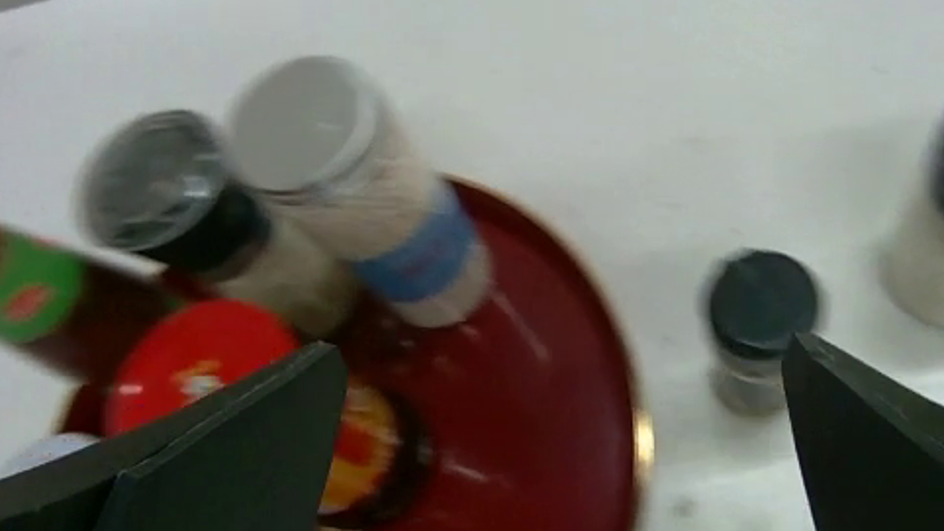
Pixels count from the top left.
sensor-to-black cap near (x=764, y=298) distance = 0.265 m
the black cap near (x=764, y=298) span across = 0.037 m
